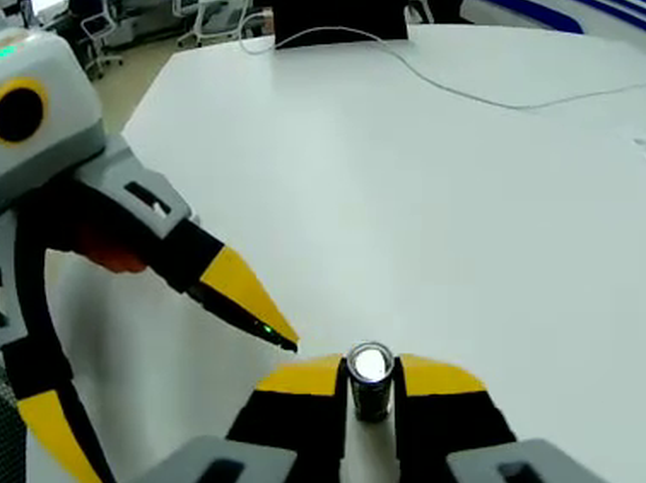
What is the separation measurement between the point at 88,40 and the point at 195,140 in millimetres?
3811

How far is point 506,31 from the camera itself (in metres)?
0.59

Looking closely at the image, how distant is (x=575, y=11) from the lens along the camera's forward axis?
1.74 meters

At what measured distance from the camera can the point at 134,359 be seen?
0.596ft

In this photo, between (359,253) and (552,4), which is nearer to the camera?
(359,253)

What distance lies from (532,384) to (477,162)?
0.634 ft

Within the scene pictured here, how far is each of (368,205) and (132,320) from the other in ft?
0.59

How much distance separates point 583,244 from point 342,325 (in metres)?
0.18

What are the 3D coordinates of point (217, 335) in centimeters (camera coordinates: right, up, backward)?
(-5.9, -5.4, -19.2)

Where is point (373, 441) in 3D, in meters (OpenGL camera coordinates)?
(0.020, -0.093, -0.147)

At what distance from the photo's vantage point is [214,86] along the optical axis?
0.43m

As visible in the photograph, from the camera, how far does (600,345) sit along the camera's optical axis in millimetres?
156

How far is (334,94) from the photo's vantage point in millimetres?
385

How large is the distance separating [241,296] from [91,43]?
4244mm

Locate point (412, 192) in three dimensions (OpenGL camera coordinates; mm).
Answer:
(67, 36, -261)

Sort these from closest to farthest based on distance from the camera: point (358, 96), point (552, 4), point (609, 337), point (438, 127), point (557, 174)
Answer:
point (609, 337), point (557, 174), point (438, 127), point (358, 96), point (552, 4)

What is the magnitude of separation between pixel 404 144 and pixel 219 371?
238mm

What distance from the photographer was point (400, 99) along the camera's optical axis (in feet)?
1.20

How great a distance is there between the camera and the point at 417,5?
1.84 meters

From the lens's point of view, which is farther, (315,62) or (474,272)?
(315,62)

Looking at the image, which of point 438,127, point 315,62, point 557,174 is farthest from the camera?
point 315,62

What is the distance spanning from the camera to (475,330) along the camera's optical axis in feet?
0.59
